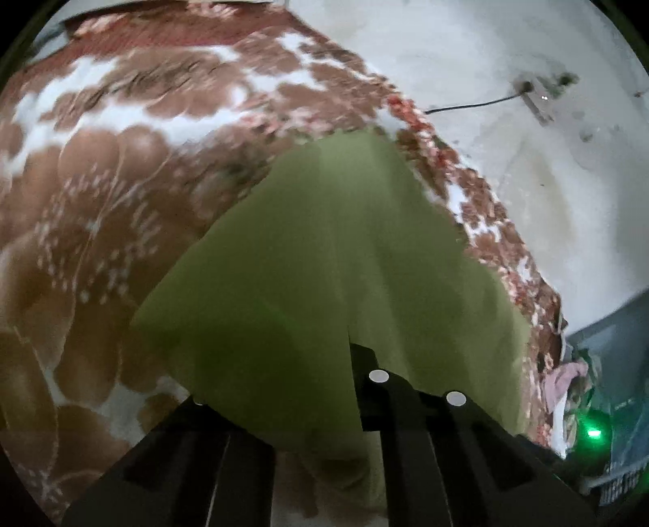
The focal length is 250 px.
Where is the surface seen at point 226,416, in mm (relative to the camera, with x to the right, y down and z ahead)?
(-34, 49, 67)

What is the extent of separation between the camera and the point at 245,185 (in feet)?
0.627

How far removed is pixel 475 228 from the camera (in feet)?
1.930

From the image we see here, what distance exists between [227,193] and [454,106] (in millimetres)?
770

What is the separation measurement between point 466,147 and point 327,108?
55.9 centimetres

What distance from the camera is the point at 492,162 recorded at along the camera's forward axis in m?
0.649

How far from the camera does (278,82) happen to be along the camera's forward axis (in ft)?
1.002

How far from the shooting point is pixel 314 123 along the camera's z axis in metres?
0.302

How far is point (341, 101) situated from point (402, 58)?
39.9cm

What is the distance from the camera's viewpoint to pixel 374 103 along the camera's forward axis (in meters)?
0.503

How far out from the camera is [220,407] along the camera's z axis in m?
0.069

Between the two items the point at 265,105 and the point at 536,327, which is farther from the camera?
the point at 536,327

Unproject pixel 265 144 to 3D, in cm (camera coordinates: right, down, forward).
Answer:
(-6.5, -12.7, 22.6)

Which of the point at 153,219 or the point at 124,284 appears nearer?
the point at 124,284

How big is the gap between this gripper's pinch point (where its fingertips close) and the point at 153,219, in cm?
13.3

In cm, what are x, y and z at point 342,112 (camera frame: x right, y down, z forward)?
(2.5, -28.3, 39.0)

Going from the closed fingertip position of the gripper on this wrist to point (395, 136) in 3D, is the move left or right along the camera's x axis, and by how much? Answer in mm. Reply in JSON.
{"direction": "right", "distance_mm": 151}

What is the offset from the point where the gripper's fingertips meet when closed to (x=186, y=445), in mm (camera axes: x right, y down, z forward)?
(-40, 15, -82)

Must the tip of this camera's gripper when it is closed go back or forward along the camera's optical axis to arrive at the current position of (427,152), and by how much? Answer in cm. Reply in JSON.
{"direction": "forward", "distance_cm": 42.8}

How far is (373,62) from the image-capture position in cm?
58.4

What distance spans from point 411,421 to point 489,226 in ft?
2.494

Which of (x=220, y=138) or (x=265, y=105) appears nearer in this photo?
(x=220, y=138)

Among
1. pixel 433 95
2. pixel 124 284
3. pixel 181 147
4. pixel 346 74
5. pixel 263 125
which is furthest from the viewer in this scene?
pixel 433 95

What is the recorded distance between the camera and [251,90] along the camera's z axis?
0.253 meters

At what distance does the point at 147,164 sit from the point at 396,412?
21.6cm

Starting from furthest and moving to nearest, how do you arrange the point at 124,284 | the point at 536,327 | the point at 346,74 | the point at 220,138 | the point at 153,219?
the point at 536,327 → the point at 346,74 → the point at 220,138 → the point at 153,219 → the point at 124,284

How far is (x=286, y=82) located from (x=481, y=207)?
0.633 metres
